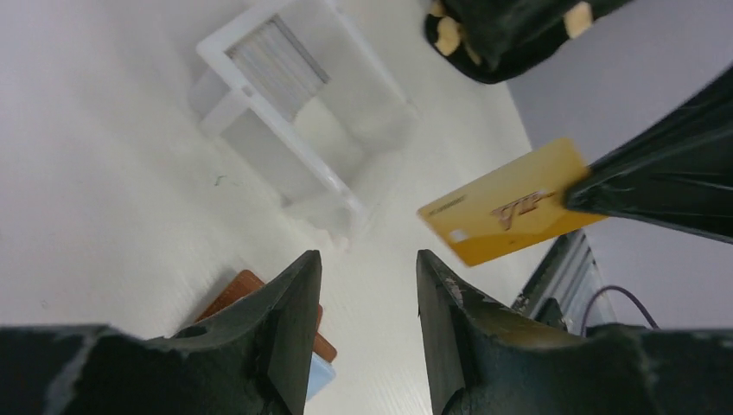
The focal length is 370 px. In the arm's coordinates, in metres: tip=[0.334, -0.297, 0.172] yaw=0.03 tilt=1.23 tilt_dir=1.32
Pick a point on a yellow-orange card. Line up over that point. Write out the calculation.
Yellow-orange card: pixel (502, 213)
Where the gripper would land: (236, 277)
Offset right in the image ≈ 0.084 m
Offset up in the image ≈ 0.027 m
Image right, in the arm's axes = (cos(yaw), sin(yaw)) = (cos(0.03), sin(0.03)) = (1.000, 0.030)
Image up, in the arm's axes = (-sin(yaw), cos(yaw)) = (-0.030, 1.000)
Move = offset right × image right + offset up × image up = 0.084 × (1.000, 0.030) + 0.027 × (-0.030, 1.000) = (0.083, 0.030) m
Target = tip + move = (0.334, -0.297) + (0.083, 0.030) = (0.417, -0.267) m
Length of the move = √(0.083² + 0.030²) = 0.088 m
Lined up already (within 0.02 m)? 0.088 ≥ 0.02, so no
